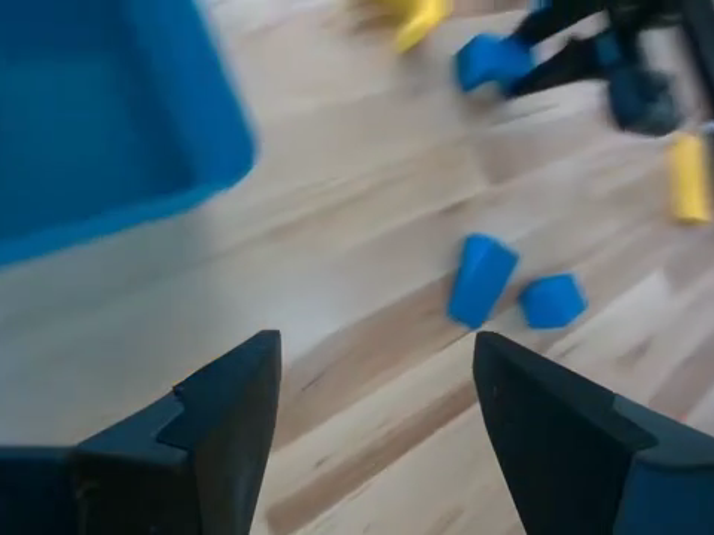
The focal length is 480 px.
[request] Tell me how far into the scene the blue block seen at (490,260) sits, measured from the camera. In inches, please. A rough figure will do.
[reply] I'd estimate 13 in.
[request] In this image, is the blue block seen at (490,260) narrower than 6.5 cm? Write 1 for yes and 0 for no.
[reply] 1
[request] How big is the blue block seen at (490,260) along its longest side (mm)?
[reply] close to 61 mm
